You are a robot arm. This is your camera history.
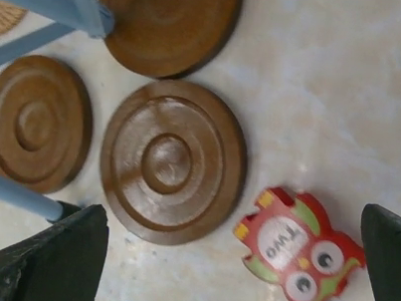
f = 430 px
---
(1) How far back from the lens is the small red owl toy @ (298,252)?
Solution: 23.7 centimeters.
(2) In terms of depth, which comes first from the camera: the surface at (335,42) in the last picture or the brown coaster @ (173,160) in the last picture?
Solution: The surface at (335,42) in the last picture.
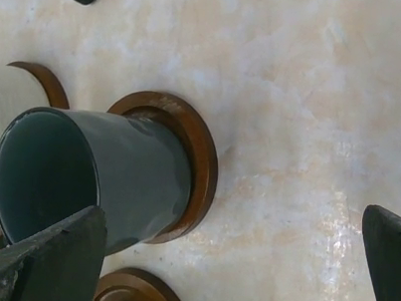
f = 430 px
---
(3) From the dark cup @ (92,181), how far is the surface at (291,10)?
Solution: 15.4 centimeters.
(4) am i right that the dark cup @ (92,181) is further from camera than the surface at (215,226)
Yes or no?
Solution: No.
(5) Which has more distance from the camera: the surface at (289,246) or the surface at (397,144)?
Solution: The surface at (289,246).
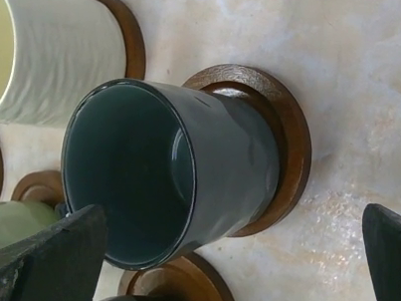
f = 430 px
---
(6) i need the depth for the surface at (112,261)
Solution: 21.2 centimeters.
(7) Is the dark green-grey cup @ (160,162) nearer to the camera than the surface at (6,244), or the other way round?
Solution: The dark green-grey cup @ (160,162).
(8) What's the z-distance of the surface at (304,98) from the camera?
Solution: 25.1 centimeters.
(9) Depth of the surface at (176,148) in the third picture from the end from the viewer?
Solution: 29.0 centimeters.
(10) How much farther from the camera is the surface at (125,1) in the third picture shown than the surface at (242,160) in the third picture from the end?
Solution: 6.9 centimeters.
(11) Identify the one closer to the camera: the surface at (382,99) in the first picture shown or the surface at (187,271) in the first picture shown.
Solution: The surface at (382,99) in the first picture shown.
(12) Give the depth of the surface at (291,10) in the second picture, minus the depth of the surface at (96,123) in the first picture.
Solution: -7.1 centimeters.
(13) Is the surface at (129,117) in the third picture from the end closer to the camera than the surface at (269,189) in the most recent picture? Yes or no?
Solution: No.
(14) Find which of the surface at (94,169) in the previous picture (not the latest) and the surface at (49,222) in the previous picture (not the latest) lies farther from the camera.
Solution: The surface at (49,222) in the previous picture (not the latest).
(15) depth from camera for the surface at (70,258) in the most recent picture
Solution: 11.9 centimeters.
